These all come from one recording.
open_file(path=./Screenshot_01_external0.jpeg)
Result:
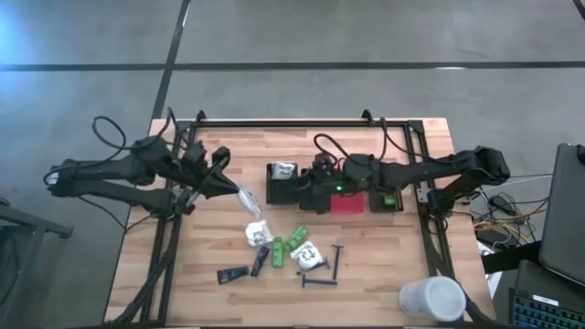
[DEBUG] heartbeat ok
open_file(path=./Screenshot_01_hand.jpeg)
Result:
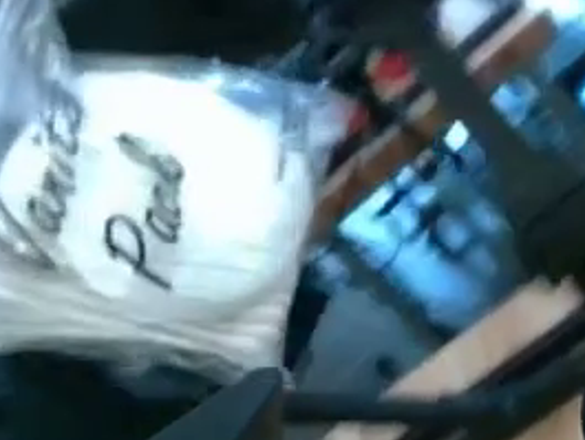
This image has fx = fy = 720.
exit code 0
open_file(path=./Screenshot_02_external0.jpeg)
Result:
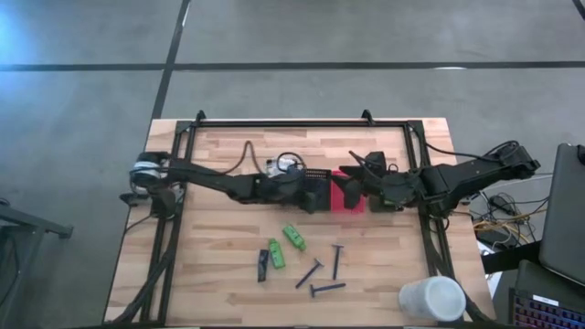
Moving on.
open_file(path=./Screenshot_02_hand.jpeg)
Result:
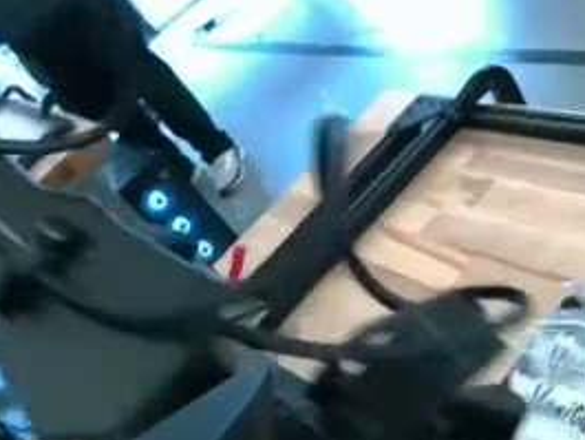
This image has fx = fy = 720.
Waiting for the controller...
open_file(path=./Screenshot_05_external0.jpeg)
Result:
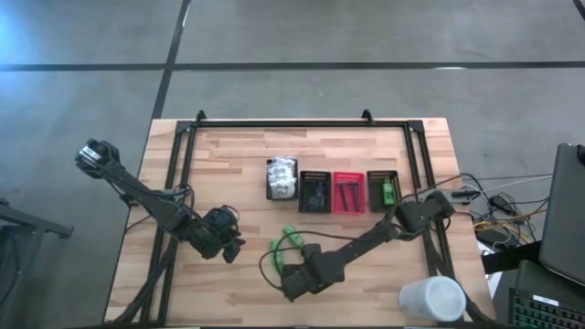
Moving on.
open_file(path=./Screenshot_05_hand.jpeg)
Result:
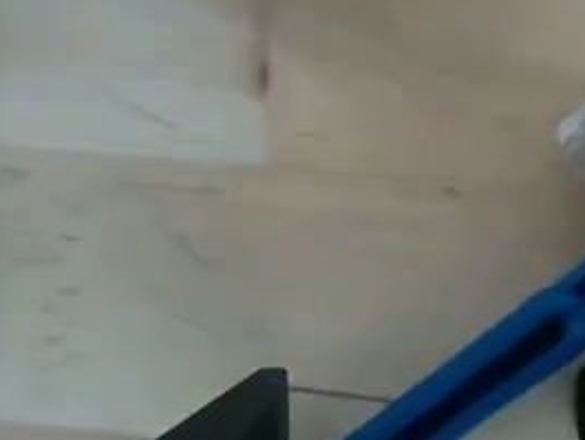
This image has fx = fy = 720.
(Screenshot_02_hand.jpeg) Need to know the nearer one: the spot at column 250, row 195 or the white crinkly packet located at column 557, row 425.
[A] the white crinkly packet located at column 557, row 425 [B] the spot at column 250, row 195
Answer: [A]
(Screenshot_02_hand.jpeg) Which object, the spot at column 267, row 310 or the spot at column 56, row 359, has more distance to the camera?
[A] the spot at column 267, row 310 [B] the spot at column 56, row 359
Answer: [A]
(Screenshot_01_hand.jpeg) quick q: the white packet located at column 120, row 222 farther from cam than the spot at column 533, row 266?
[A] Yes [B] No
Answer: [B]
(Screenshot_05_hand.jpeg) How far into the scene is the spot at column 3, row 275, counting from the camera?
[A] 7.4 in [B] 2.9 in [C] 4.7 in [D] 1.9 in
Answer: [C]
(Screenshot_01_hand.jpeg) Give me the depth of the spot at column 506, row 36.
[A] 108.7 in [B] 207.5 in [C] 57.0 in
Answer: [C]
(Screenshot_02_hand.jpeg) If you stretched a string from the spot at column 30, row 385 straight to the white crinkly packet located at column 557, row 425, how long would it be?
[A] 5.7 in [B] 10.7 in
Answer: [B]
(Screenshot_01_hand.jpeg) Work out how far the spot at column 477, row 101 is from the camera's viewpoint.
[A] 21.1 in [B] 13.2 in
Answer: [A]
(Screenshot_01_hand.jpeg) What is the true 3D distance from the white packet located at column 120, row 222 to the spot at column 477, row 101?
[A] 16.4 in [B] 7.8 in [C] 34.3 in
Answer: [A]
